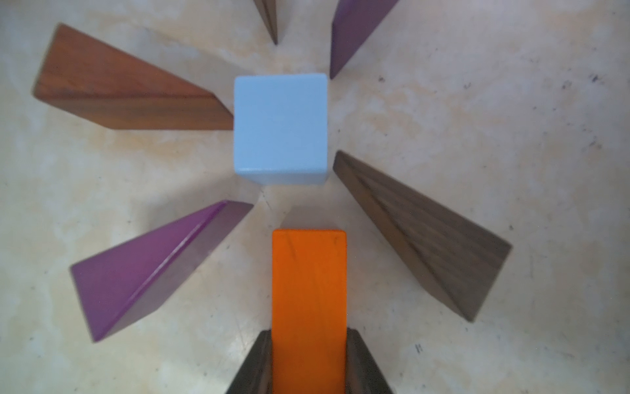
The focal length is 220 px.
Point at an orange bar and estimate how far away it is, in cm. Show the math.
Pixel: (309, 252)
Edge pixels: (272, 311), (346, 312)
Apparent size = sqrt((346 - 272)^2 + (312 - 311)^2) = 74 px
Real size ≈ 2.7 cm
Depth = focal length * real size / apparent size = 220 * 2.7 / 74 = 8.0 cm
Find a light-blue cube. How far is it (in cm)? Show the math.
Pixel: (281, 104)
Edge pixels: (234, 129), (327, 129)
Apparent size = 327 - 234 = 93 px
Real size ≈ 3.0 cm
Depth = focal length * real size / apparent size = 220 * 3.0 / 93 = 7.1 cm
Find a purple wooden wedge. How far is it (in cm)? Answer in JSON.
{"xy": [125, 281], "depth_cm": 7.3}
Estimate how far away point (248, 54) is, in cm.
10.1
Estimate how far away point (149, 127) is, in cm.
10.0
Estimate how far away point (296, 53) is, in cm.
9.9
